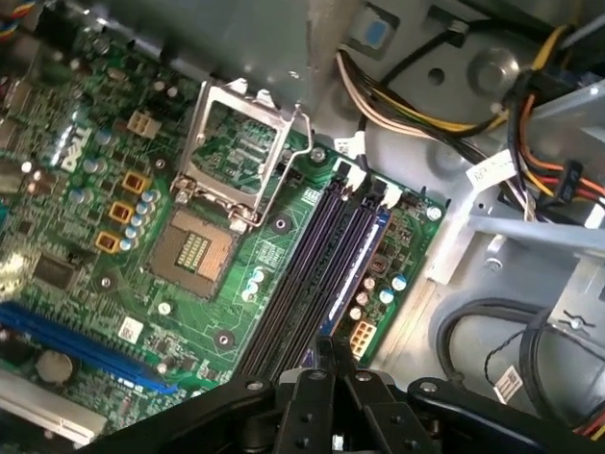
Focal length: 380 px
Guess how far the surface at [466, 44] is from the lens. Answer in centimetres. roughly 21.5 cm
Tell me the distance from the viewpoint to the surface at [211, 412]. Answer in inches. roughly 3.7 in
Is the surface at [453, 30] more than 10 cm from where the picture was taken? yes
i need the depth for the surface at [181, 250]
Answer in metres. roughly 0.214 m
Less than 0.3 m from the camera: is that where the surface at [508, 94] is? yes
